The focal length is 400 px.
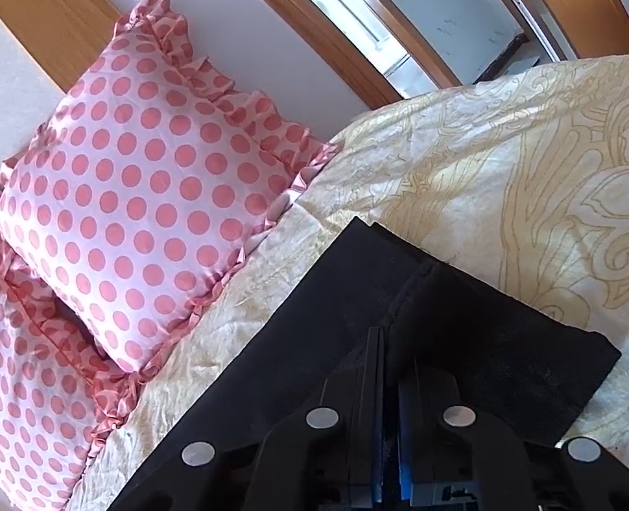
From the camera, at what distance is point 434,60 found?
87.79 inches

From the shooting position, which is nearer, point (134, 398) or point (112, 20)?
point (134, 398)

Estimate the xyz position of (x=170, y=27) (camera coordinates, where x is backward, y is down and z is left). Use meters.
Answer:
(-0.538, -0.353, 0.247)

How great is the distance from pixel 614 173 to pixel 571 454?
0.420ft

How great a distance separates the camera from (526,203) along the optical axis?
0.166m

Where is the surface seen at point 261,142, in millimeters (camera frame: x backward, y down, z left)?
(-535, -152, 77)

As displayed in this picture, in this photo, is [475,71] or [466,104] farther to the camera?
[475,71]

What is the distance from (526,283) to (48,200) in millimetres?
568

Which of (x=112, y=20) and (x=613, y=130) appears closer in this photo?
(x=613, y=130)

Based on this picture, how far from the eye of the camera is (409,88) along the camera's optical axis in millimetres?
2531

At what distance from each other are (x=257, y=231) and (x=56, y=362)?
0.406 metres

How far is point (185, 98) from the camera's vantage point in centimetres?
48.9

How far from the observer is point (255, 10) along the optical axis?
0.615 metres

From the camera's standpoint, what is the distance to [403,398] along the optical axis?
8.7 centimetres

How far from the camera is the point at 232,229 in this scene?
1.594 ft

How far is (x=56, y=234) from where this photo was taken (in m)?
0.468

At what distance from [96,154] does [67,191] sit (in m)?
0.065

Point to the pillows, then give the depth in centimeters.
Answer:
(144,179), 46.9 centimeters
